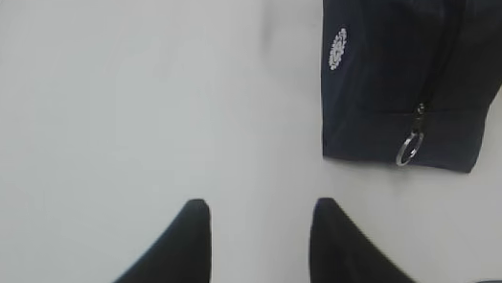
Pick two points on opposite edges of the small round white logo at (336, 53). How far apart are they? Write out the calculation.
True size ≈ 3.6 cm
Endpoints: (333, 69), (341, 28)
Size in pixels = √((341 - 333)² + (69 - 28)²) = 42 px
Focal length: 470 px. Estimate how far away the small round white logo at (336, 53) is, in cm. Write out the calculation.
Distance from the camera = focal length × true size / size in pixels = 470 × 3.6 / 42 = 40.3 cm
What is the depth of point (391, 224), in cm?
37.1
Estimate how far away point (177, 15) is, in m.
0.544
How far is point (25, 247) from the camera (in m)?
0.385
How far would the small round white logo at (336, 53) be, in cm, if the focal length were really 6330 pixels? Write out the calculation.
Distance from the camera = focal length × true size / size in pixels = 6330 × 3.6 / 42 = 542.6 cm
